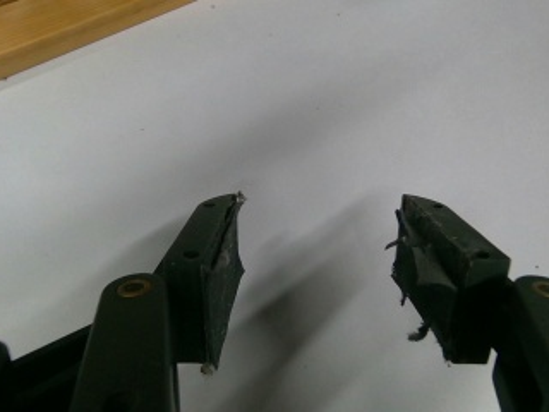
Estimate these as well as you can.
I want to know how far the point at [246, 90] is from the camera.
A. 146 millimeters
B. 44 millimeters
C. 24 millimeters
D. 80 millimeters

A.

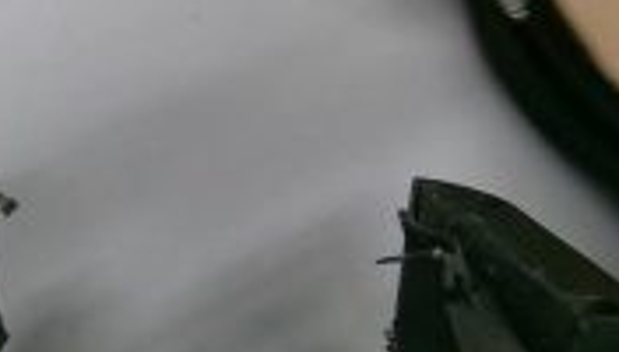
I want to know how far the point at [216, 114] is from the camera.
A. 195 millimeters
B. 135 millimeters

B.

